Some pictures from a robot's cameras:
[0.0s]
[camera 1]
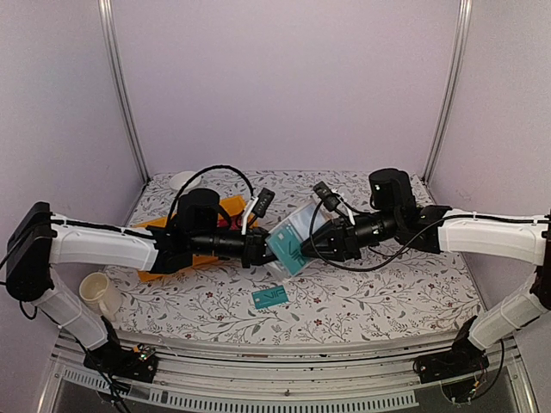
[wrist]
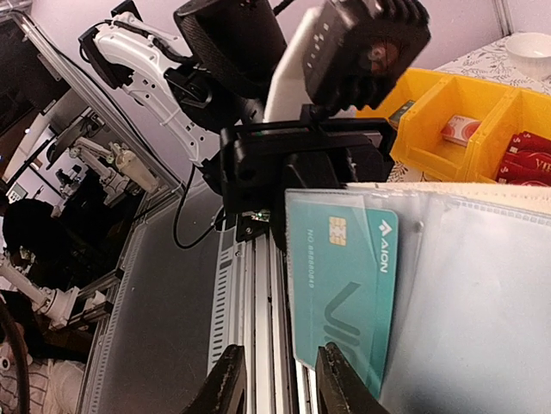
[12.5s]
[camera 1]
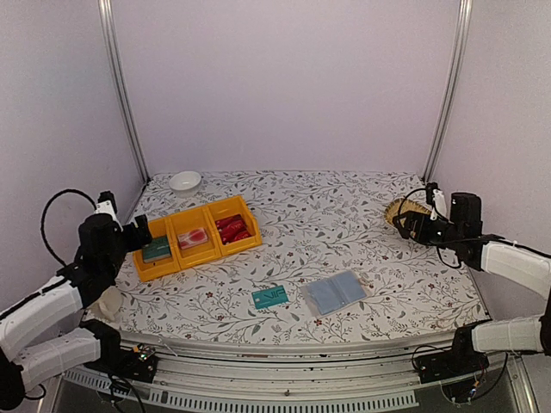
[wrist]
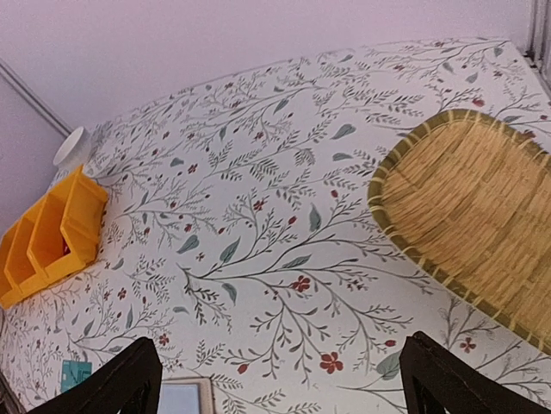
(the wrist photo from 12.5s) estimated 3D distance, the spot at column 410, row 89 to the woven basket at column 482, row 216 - 0.198 m
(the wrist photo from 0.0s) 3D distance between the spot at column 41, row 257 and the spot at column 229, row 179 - 2.872 m
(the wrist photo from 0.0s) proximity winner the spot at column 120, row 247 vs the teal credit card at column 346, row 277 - the teal credit card at column 346, row 277
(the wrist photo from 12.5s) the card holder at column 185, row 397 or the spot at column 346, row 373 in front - the spot at column 346, row 373
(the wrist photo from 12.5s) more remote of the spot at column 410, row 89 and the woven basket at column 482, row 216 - the spot at column 410, row 89
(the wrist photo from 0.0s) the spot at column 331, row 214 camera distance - 0.114 m
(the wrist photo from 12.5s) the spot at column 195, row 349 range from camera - 0.259 m
